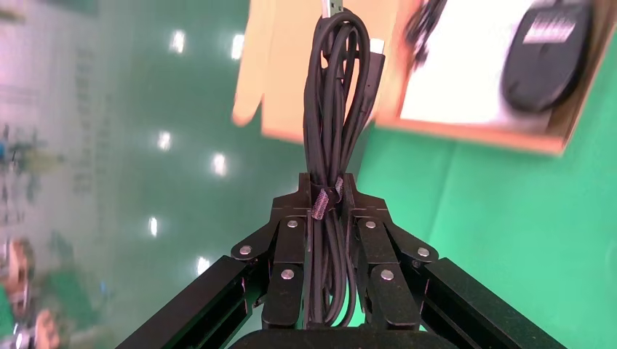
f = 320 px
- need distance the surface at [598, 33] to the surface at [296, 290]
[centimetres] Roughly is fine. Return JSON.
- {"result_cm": 33}
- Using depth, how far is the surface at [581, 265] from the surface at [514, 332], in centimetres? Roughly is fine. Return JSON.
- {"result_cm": 28}
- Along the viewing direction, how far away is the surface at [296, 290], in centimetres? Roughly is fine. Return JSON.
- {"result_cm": 9}
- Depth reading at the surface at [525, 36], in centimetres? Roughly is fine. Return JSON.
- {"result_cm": 28}
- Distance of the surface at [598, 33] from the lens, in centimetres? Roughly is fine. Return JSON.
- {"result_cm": 26}
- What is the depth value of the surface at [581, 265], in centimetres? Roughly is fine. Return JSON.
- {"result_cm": 28}
